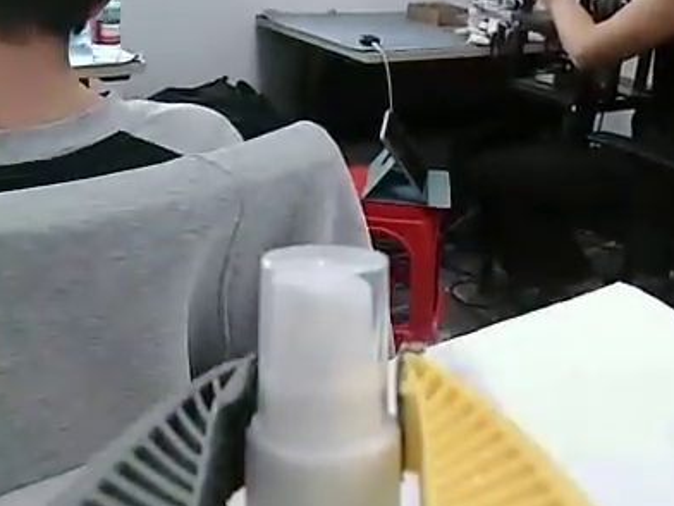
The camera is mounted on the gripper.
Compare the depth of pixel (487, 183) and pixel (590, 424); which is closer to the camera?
Pixel (590, 424).
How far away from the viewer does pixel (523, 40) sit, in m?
About 2.276 m.
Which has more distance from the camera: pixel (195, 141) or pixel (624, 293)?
Pixel (624, 293).
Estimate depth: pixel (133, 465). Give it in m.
About 0.097 m.
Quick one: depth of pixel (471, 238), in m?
About 2.044 m.
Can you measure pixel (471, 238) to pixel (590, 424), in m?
About 1.531 m.
